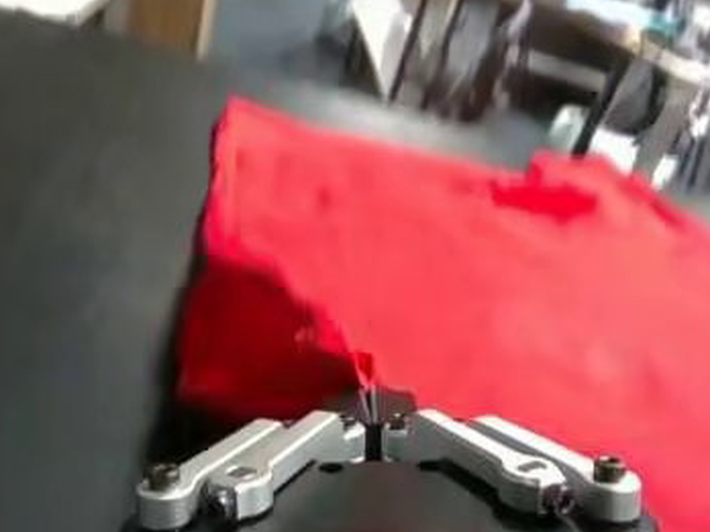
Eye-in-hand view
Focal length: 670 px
What distance is there between the spot at pixel 129,451 and the spot at pixel 602,339 in cm? Round it. 29
camera distance: the spot at pixel 129,451 less than the spot at pixel 574,284? Yes or no? Yes
Say the depth of the spot at pixel 682,72. Report lengths in cm. Round it. 161
How far back from the lens is the spot at pixel 45,104 in cm? Round it. 48
